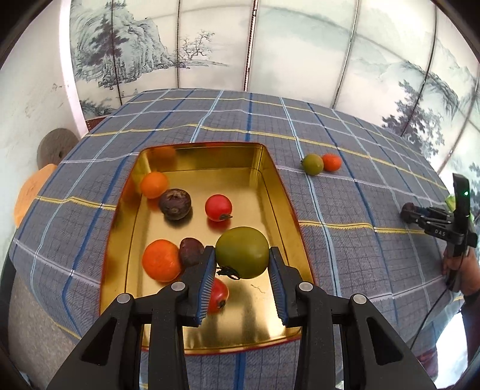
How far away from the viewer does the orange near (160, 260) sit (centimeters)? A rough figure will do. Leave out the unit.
15

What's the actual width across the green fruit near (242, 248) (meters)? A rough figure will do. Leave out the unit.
0.03

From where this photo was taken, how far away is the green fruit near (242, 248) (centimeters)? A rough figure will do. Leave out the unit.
10

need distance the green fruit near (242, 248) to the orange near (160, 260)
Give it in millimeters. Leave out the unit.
87

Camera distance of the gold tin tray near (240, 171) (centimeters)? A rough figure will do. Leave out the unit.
28

